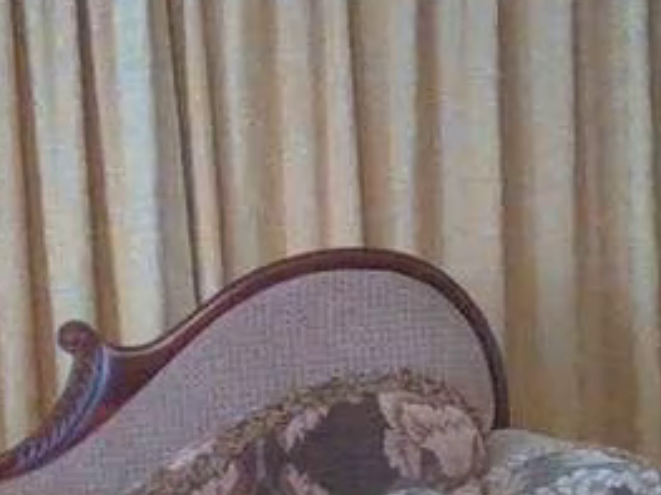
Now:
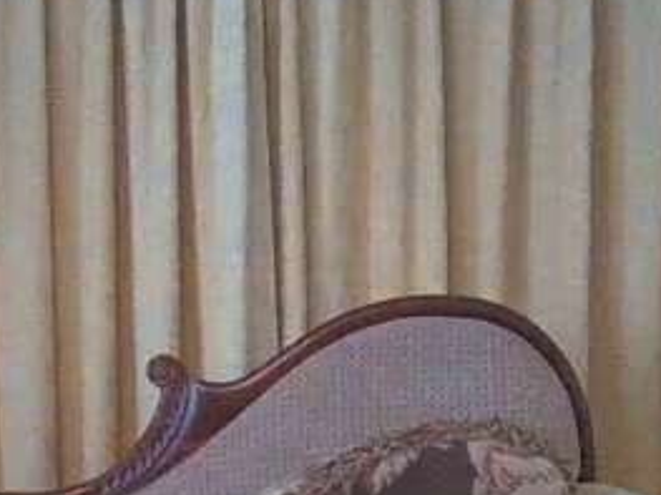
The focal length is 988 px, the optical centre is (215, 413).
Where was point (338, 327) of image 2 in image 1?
[249, 285]
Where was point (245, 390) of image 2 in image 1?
[159, 353]
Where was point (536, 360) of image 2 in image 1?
[448, 309]
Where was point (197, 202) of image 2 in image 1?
[106, 164]
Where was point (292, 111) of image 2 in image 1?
[199, 68]
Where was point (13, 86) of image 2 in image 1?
out of view
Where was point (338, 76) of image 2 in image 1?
[243, 30]
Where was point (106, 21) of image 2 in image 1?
out of view
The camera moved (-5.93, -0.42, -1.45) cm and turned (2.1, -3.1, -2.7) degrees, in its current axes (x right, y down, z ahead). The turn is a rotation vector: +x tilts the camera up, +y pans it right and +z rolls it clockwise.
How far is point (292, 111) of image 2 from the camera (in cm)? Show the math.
Same point in image 1: (199, 68)
Lens distortion: small
Corrected for the turn = (199, 68) rotated by (-2.1, 3.1, 2.7) degrees = (268, 109)
Shift in x = 268 - 292 = -24 px
Pixels from centre = 268 - 215 = 53 px
Depth = (focal length * move right - pixels from centre * move ahead) / shift = (988 * (-5.93) - 53 * (-1.45)) / (-24) = (-5858.84 - (-76.85)) / (-24) = -5781.99 / (-24) = 240.9 cm
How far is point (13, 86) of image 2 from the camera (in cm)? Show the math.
Same point in image 1: out of view, so can't triangulate
Depth ≈ 236.8 cm
